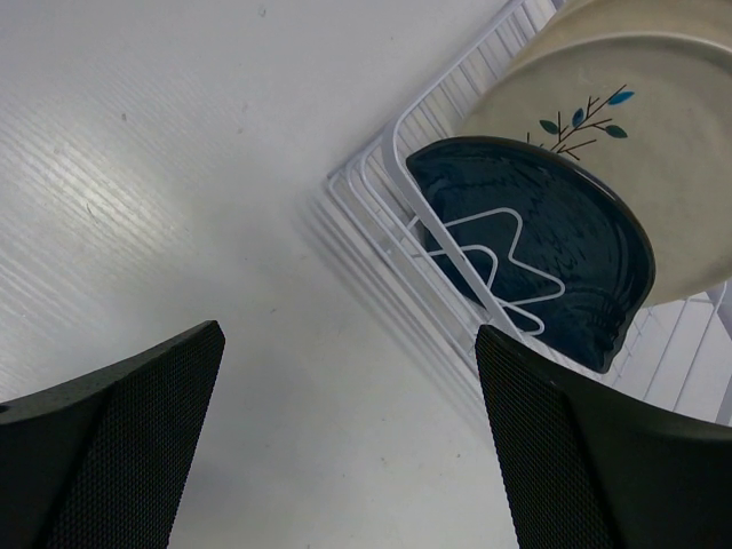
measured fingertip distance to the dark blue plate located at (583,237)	18.3 centimeters
